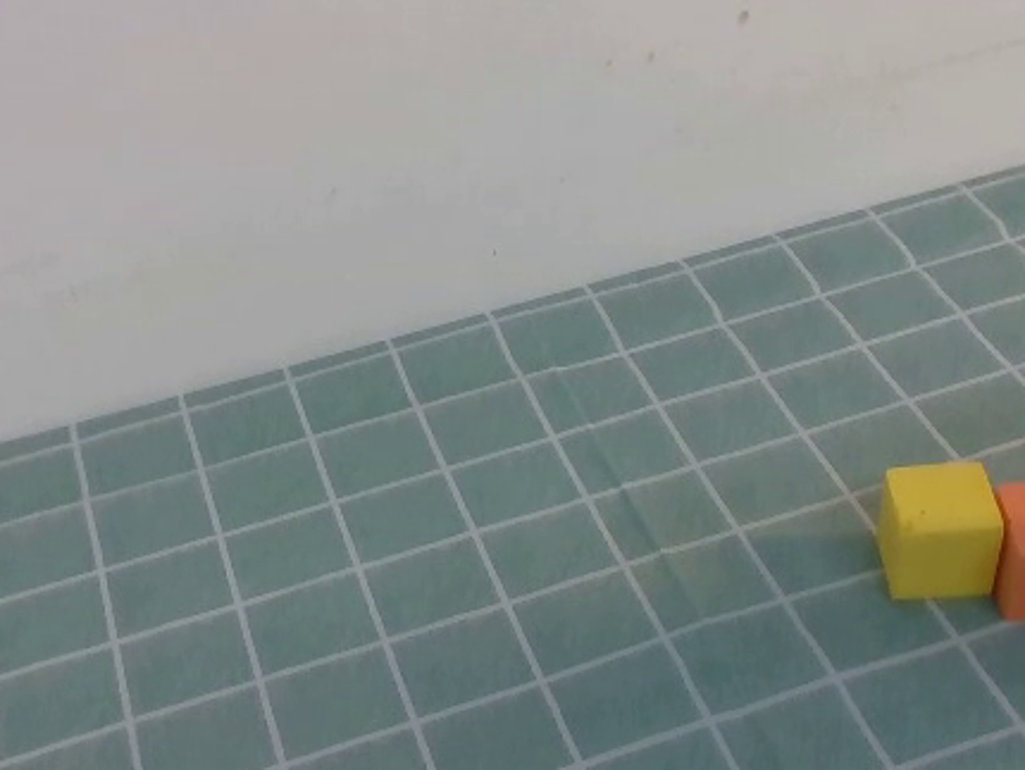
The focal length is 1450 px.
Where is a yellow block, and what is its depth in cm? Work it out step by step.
Location: (942, 523)
Edge pixels: (940, 466), (940, 597)
Size in pixels = 597 - 466 = 131 px
Physical size: about 4.8 cm
Depth = focal length * physical size / size in pixels = 1450 * 4.8 / 131 = 53.1 cm
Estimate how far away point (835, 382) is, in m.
0.627
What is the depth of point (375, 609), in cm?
55.3
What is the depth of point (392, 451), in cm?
61.5
